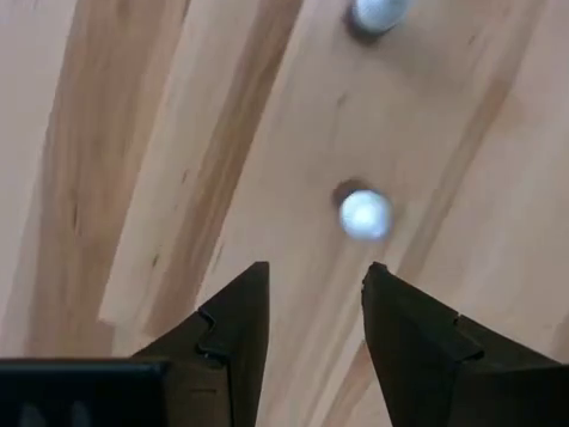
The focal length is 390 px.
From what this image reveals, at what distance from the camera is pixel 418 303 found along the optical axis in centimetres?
7.9

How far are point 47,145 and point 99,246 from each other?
0.051m

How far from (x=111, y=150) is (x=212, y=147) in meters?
0.045

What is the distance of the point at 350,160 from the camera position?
177mm

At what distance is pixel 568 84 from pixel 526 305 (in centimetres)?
10.8

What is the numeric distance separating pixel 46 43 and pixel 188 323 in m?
0.155

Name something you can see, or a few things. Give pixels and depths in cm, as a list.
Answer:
- white bottle cap (363, 213): 14.2 cm

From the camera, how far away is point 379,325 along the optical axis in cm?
8.9

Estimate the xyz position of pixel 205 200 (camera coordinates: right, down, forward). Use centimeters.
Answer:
(-3.7, -0.6, 18.1)

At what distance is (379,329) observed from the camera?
8.9 cm

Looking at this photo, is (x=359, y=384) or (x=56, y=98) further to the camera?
(x=359, y=384)

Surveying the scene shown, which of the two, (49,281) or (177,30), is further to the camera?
(49,281)

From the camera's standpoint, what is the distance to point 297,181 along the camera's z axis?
0.179 meters

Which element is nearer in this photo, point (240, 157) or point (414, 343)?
point (414, 343)

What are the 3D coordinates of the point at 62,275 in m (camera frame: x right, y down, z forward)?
(-0.109, 0.030, 0.189)

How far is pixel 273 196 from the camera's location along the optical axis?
18.1cm

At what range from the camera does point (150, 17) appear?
161 millimetres

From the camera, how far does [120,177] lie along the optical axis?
17.8cm
